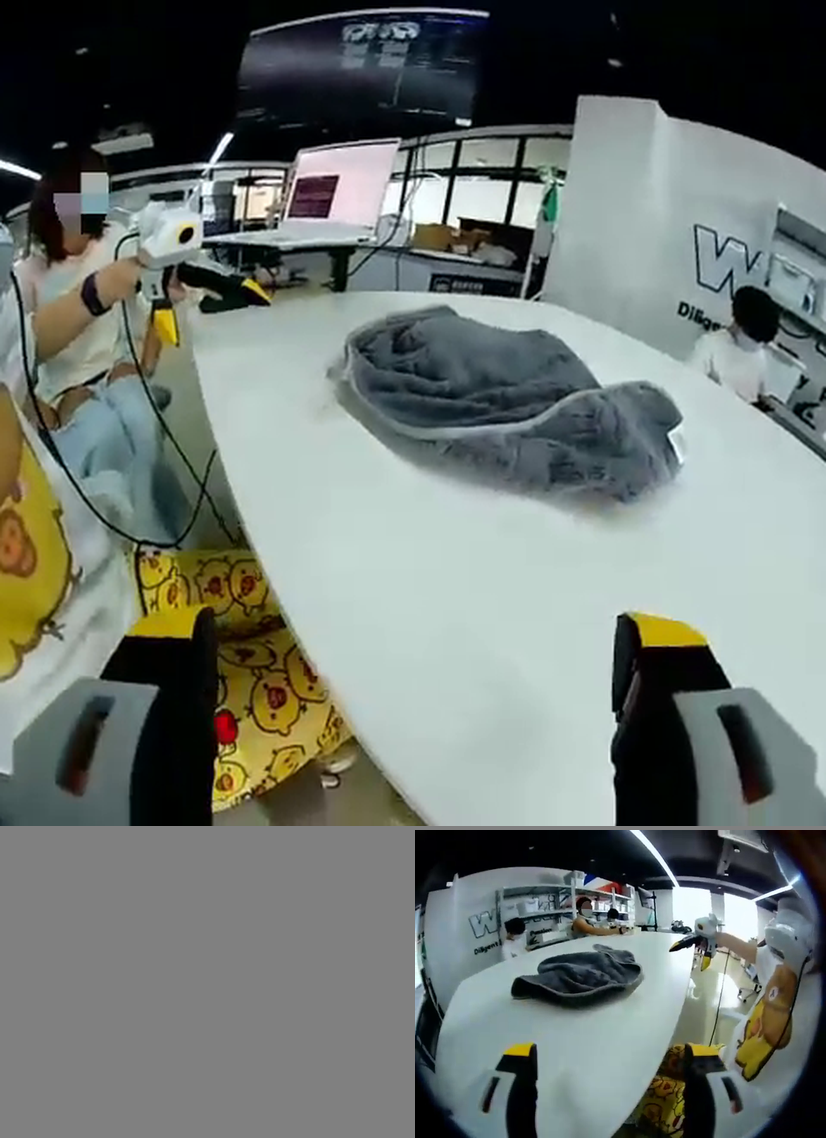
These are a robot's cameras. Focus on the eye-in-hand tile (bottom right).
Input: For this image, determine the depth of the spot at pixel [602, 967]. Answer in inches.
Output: Around 15.1 inches
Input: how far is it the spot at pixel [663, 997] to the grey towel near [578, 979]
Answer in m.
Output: Around 0.188 metres
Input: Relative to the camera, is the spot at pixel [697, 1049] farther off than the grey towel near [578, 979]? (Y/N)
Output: N
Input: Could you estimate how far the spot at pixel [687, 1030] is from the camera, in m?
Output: Around 1.243 metres
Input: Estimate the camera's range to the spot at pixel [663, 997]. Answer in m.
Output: Around 0.274 metres
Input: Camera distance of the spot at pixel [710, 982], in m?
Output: Around 2.217 metres
